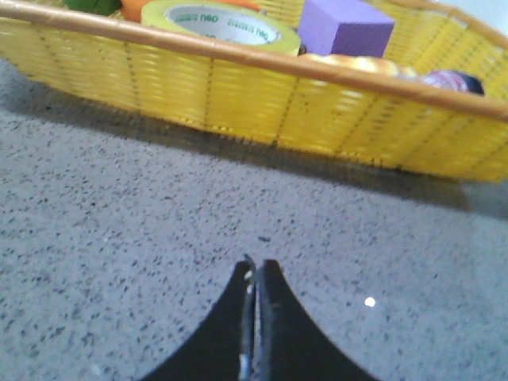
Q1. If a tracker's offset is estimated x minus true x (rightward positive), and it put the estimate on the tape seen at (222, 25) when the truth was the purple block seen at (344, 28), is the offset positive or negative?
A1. negative

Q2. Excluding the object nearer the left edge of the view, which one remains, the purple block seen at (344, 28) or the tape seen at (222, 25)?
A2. the purple block

